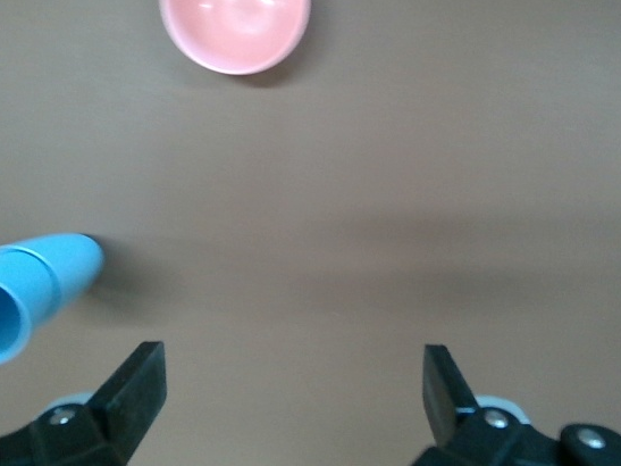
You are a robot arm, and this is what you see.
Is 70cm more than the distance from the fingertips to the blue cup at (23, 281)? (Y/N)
Y

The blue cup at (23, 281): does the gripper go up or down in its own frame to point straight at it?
down

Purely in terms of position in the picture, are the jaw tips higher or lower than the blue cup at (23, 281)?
lower

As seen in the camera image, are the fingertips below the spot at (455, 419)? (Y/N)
N

